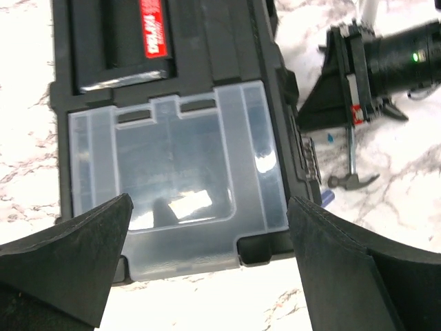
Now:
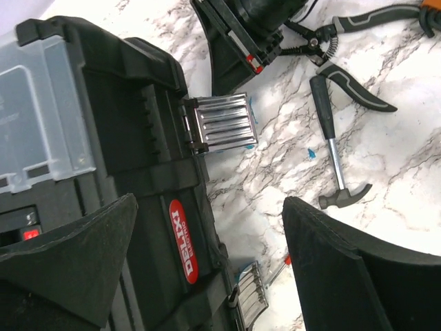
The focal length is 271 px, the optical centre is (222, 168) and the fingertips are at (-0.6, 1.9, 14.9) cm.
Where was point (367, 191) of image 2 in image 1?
[371, 182]
